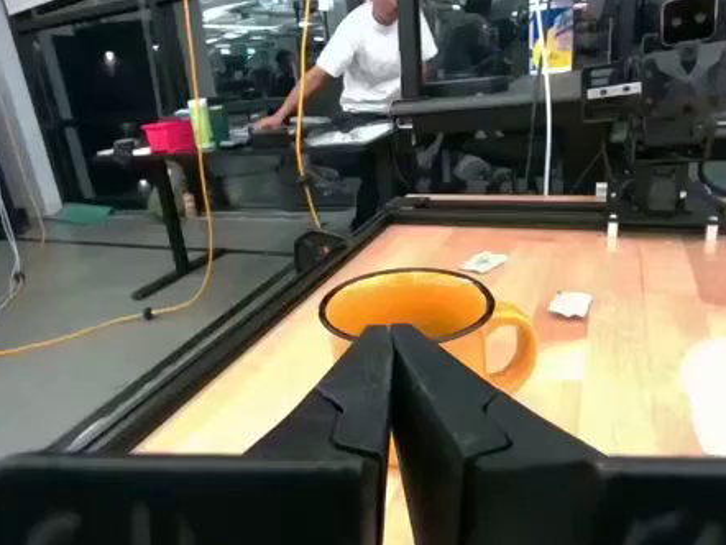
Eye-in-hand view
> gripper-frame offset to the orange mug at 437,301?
6.1 centimetres right, then 10.4 centimetres down, then 25.5 centimetres forward
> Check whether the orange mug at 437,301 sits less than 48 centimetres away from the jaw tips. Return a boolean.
True
